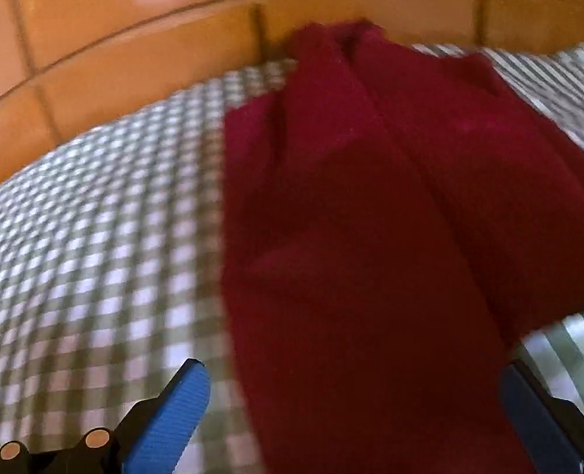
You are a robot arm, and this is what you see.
Work out whether the green-and-white checked bed cover located at [64, 272] or the spot at [121, 13] is the more distant one. Use a full sentence.
Of the green-and-white checked bed cover located at [64, 272] and the spot at [121, 13], the camera is farther from the spot at [121, 13].
I'm trying to tell which is farther from the camera, the spot at [364, 449] or the dark red garment located at [385, 296]. Use a full sentence.
When the spot at [364, 449] and the dark red garment located at [385, 296] are compared by camera distance, the farther is the dark red garment located at [385, 296].
Using depth, how far is the dark red garment located at [385, 296] from the spot at [522, 328] (cm)? Use a full sentence.
The estimated distance from the spot at [522, 328] to the dark red garment located at [385, 296] is 6.5 centimetres.
